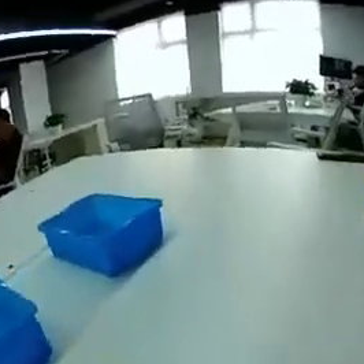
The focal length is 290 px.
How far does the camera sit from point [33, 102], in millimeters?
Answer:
Somewhere near 5493 mm.
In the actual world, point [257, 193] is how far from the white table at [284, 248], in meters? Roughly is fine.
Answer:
Estimated: 0.20 m.
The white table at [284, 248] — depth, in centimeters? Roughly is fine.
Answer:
Its depth is about 34 cm.
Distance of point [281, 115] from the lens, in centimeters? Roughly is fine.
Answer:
I'd say 187 cm.
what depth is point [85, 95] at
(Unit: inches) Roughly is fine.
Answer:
Depth: 221 in.
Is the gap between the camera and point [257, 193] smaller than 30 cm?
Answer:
No.
